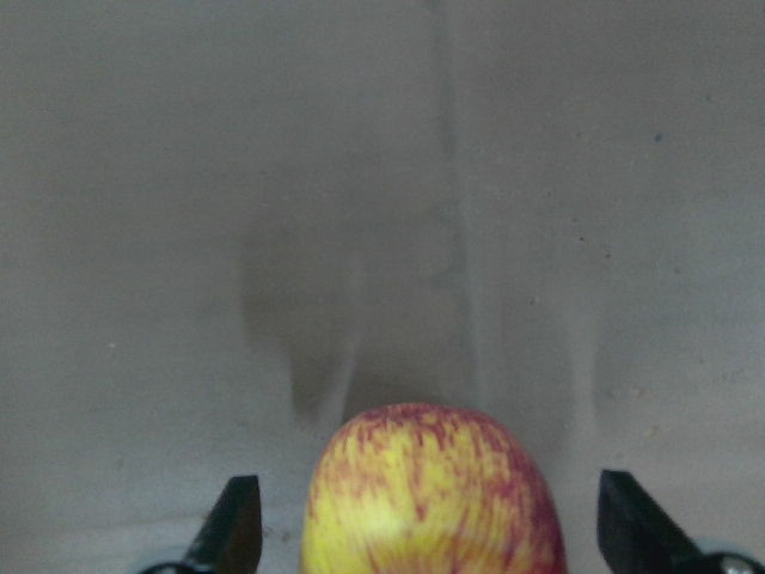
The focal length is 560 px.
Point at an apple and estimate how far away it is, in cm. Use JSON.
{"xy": [426, 489], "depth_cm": 11.1}
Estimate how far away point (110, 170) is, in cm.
16.4
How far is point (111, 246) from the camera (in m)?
0.167
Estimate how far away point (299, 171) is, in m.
0.166
